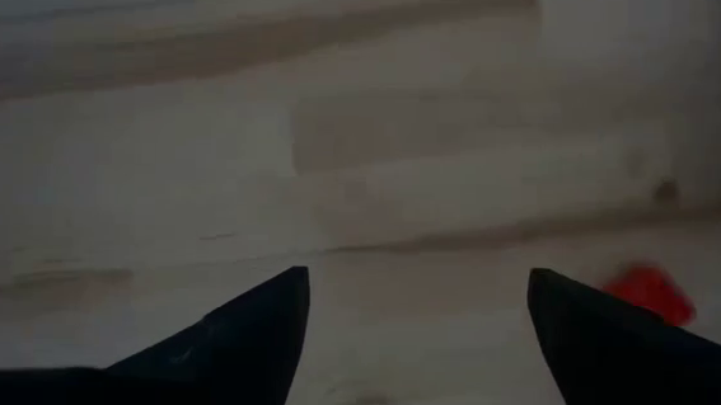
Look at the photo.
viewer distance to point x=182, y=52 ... 258 millimetres.
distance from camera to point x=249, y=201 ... 249 millimetres.
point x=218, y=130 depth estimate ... 253 millimetres.
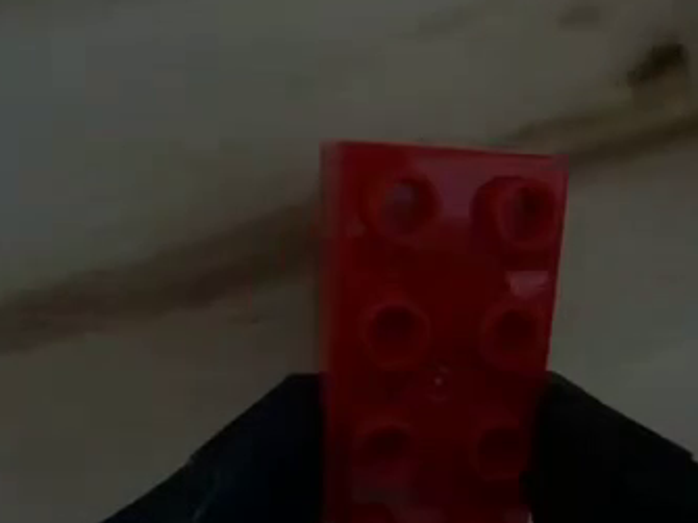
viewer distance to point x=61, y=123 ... 122 millimetres.
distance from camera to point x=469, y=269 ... 89 millimetres.
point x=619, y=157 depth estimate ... 142 millimetres.
